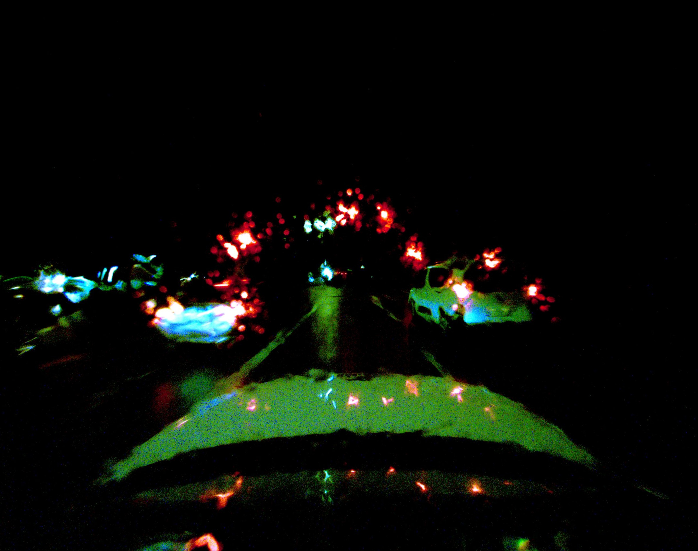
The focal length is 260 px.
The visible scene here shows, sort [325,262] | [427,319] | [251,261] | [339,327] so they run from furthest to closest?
[325,262]
[251,261]
[339,327]
[427,319]

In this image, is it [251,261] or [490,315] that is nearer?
[490,315]

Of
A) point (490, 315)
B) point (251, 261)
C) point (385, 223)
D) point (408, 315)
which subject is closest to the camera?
point (490, 315)

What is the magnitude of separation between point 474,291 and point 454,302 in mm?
435

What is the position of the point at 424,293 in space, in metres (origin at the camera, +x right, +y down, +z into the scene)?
(2.17, 0.49, 7.43)

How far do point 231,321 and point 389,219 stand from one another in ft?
59.7

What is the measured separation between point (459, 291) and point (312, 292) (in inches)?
1143

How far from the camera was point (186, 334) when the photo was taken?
16.6ft

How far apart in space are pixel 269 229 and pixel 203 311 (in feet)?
27.0

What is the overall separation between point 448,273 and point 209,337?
490 cm

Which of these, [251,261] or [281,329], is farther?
[251,261]

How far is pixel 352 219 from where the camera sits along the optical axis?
2164 centimetres

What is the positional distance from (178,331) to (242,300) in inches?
49.2

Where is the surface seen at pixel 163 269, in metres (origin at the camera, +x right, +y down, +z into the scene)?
(-32.60, -1.04, 46.95)

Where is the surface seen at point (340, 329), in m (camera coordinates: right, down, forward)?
(-0.24, 1.48, 7.39)

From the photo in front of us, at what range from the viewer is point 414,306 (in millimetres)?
8687

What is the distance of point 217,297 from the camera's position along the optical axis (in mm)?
5137

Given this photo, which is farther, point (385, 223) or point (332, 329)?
point (385, 223)

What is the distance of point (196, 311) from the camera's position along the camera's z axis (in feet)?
16.9

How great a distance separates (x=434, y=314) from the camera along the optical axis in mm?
6566

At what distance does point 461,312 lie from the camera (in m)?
5.19

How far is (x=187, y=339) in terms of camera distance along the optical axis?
5.02 m

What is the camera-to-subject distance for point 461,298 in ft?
17.1
